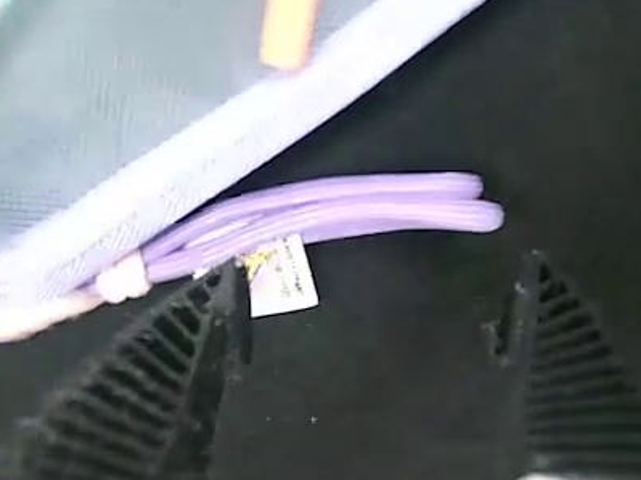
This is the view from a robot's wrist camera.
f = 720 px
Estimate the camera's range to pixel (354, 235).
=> Somewhere near 18.2 cm.
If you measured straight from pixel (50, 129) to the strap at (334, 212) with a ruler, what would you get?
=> Best guess: 6.9 cm.
